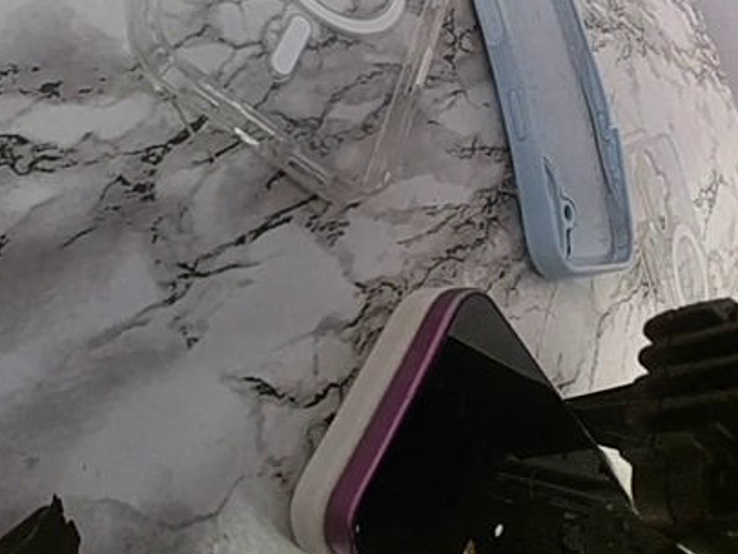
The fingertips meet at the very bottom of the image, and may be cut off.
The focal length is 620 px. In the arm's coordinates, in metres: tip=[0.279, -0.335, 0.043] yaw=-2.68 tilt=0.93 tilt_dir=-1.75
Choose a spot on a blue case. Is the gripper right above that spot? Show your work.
Blue case: pixel (560, 132)
Where the gripper would land: (227, 516)
Offset right in the image ≈ 0.143 m
Offset up in the image ≈ 0.123 m
Image right, in the arm's axes = (cos(yaw), sin(yaw)) = (cos(-2.68), sin(-2.68)) = (-0.895, -0.445)
Image up, in the arm's axes = (-sin(yaw), cos(yaw)) = (0.445, -0.895)
Move = offset right × image right + offset up × image up = 0.143 × (-0.895, -0.445) + 0.123 × (0.445, -0.895) = (-0.073, -0.174) m
New position = tip + move = (0.279, -0.335) + (-0.073, -0.174) = (0.206, -0.509) m
Length of the move = √((-0.073)² + (-0.174)²) = 0.189 m
Lined up (within 0.02 m)? 0.189 ≥ 0.02, so no
